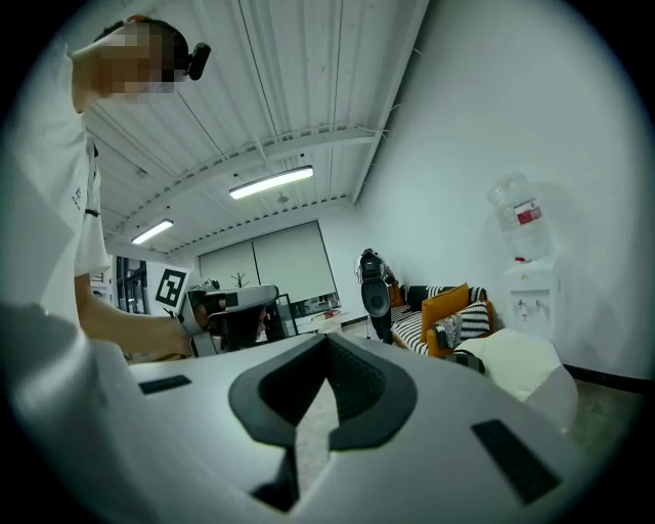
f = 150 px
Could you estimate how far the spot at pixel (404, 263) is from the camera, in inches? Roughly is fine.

89

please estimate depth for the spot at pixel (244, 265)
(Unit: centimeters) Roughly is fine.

329

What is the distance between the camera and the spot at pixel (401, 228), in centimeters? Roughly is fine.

211

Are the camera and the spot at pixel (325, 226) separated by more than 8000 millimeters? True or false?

False.

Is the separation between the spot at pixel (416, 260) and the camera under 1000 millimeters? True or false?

False.

